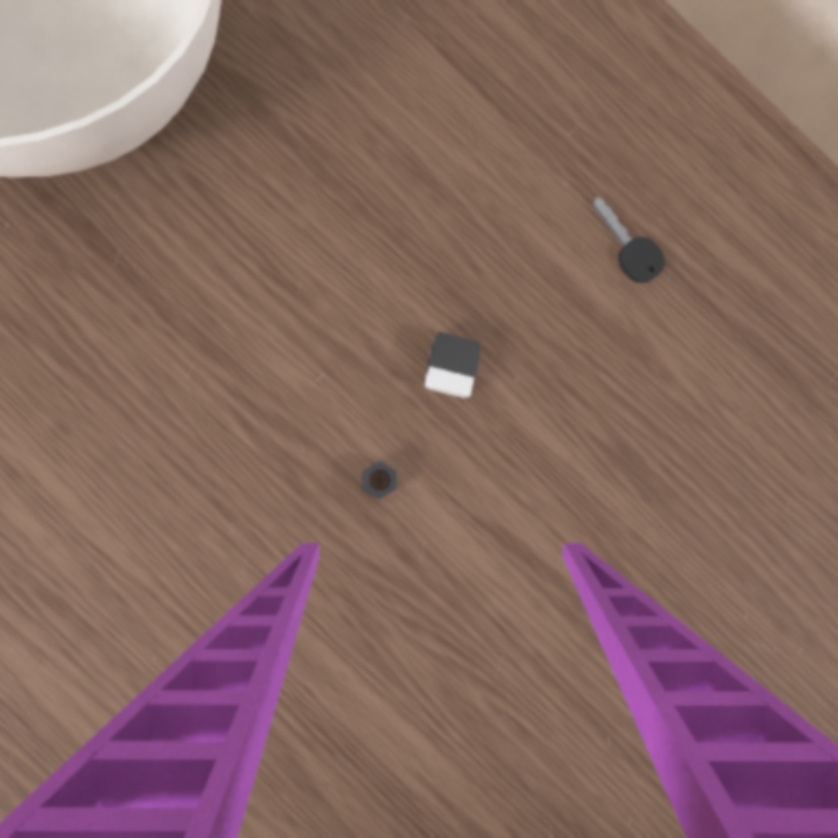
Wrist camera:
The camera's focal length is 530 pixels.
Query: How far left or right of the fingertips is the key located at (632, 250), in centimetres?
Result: 11.5cm right
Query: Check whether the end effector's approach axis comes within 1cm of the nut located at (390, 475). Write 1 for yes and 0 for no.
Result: 0
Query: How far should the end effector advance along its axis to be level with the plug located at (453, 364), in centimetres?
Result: 13.5cm
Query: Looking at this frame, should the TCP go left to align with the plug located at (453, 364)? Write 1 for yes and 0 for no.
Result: 0
